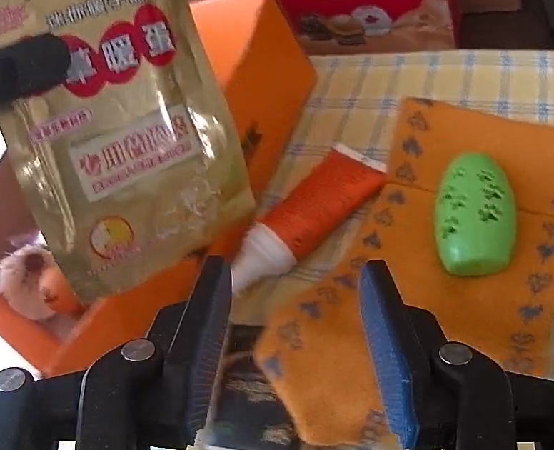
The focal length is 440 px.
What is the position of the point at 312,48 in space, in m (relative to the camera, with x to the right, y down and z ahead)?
(0.054, -0.271, 0.643)

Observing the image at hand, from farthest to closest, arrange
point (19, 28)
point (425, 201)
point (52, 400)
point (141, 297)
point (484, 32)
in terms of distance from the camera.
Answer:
point (484, 32) → point (425, 201) → point (141, 297) → point (19, 28) → point (52, 400)

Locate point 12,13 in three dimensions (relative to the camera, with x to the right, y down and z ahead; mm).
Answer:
(-92, -68, 118)

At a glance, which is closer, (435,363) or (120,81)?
(435,363)

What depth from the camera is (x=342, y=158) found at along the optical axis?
0.294m

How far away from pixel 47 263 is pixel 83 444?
1.059 ft

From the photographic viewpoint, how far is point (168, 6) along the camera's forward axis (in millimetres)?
149

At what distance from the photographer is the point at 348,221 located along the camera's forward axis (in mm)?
278

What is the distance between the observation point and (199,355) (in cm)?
8.5

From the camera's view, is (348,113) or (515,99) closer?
(515,99)

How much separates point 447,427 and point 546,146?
0.704 ft

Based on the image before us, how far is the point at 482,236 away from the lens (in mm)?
197

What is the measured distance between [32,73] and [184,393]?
0.112 m

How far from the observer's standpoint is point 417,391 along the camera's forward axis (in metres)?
0.074

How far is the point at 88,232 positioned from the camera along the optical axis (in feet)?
0.498

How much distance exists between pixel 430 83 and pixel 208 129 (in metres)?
0.210

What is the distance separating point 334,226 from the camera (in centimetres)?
26.8

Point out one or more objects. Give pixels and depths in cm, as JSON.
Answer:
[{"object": "white cap", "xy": [264, 255], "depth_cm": 25.7}, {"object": "small dark packet", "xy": [250, 402], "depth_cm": 21.2}, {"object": "green oval case", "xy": [475, 216], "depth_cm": 20.2}, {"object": "flat sachet", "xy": [122, 123], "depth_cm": 14.9}]
